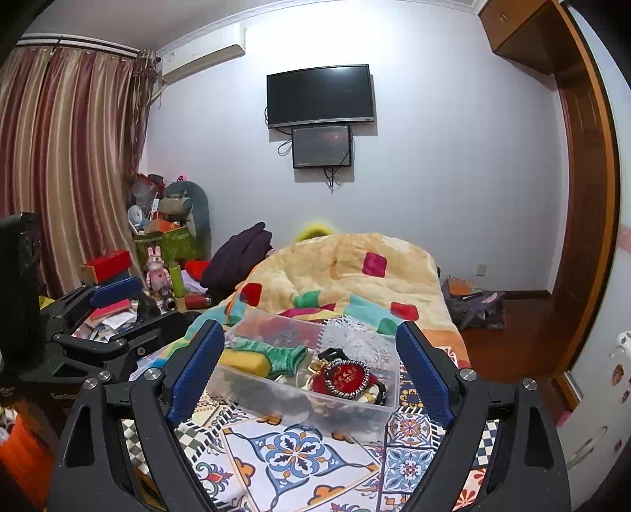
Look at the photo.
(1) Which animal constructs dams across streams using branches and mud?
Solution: The beaver.
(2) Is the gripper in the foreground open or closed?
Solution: The gripper is open.
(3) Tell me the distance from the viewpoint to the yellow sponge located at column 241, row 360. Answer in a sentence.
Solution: The camera is separated from the yellow sponge located at column 241, row 360 by 28 cm.
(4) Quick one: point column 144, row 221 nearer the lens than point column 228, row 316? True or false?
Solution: False.
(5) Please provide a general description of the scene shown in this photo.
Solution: The photo shows a bedroom with a patterned blanket on the bed, a striped curtain on the left and a dark screen mounted on a pale wall. In the foreground, a gripper with blue pads is positioned around a transparent container of assorted items, which rests on a surface with a decorative tile pattern. Various belongings are piled near the curtain, and a wooden door frame stands on the right.
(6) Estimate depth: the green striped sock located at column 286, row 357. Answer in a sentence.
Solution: From where the picture was taken, the green striped sock located at column 286, row 357 is about 30 cm away.
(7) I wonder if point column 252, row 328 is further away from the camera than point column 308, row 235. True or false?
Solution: False.
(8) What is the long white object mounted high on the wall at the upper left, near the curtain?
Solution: An air conditioner.
